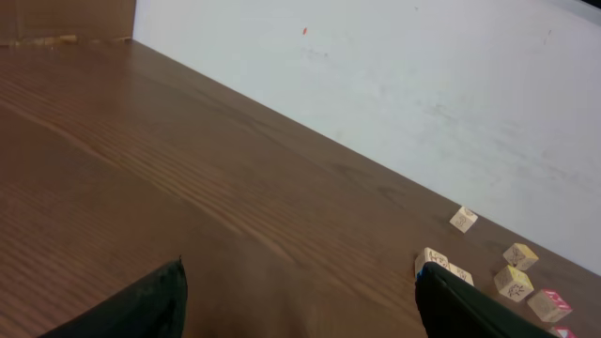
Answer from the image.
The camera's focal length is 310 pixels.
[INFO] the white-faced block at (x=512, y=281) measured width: 0.045 metres.
